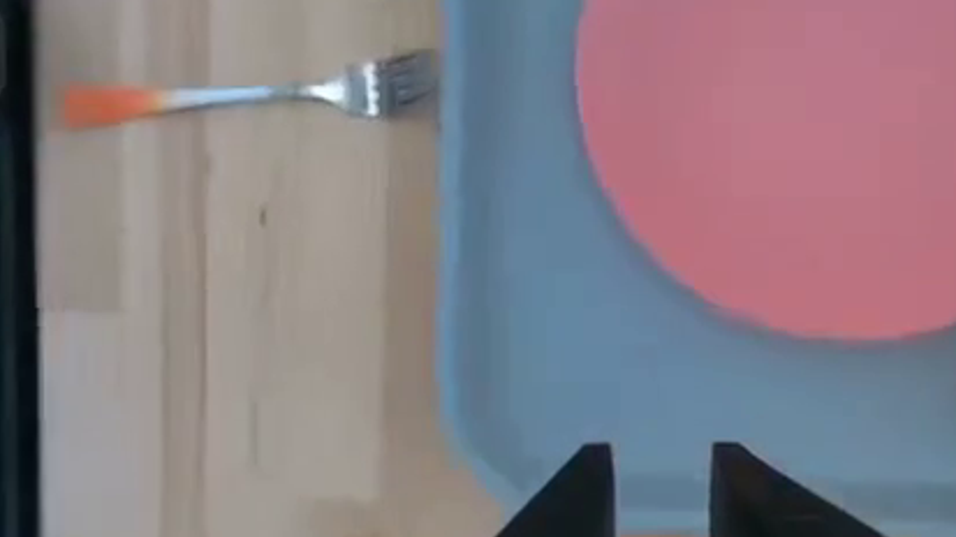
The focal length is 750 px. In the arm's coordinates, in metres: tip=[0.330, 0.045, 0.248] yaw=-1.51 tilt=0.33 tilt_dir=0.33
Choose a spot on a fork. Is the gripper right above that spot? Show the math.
Fork: pixel (380, 86)
Where the gripper would land: (650, 370)
Gap right in the image ≈ -0.131 m
Gap up in the image ≈ 0.138 m
Image right, in the arm's axes = (cos(yaw), sin(yaw)) = (cos(-1.51), sin(-1.51)) = (0.061, -0.998)
Image up, in the arm's axes = (-sin(yaw), cos(yaw)) = (0.998, 0.061)
Move = gap right × image right + gap up × image up = -0.131 × (0.061, -0.998) + 0.138 × (0.998, 0.061) = (0.130, 0.139) m
Goal = tip + move = (0.330, 0.045) + (0.130, 0.139) = (0.460, 0.184) m
Length of the move = √(0.130² + 0.139²) = 0.190 m
Lined up (within 0.02 m)? 0.190 ≥ 0.02, so no
